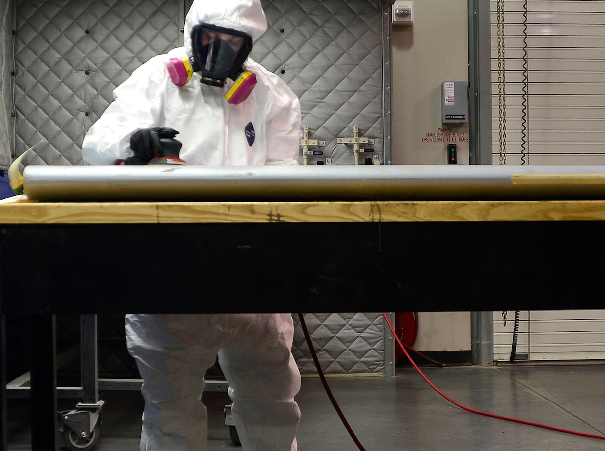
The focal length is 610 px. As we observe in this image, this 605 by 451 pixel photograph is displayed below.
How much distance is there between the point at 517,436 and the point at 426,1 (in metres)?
2.49

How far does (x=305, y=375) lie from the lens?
128 inches

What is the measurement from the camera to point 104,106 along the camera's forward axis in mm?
3234

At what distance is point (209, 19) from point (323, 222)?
1075 mm

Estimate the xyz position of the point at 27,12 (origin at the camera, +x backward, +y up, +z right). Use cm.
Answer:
(-325, 114, -147)

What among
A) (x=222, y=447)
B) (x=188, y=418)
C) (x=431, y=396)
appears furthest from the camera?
(x=431, y=396)

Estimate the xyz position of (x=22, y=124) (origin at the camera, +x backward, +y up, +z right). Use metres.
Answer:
(-3.25, 0.54, -1.51)

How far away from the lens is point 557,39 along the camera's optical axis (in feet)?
12.0

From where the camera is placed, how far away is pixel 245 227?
90 centimetres

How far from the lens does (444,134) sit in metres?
3.56

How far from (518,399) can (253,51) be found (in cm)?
221

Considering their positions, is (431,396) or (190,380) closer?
(190,380)

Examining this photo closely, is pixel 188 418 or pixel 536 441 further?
pixel 536 441

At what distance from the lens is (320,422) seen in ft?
7.95

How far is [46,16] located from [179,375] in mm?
2556

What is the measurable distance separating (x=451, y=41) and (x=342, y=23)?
2.33ft

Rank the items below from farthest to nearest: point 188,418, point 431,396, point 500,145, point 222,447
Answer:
point 500,145
point 431,396
point 222,447
point 188,418

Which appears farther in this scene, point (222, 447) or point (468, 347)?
point (468, 347)

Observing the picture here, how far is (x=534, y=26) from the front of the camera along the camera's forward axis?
144 inches

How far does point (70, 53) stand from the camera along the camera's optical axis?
3.25m

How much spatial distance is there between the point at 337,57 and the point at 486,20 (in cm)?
96

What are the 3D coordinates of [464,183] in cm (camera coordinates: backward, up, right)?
(-92, 6, 24)

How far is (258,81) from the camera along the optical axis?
187cm
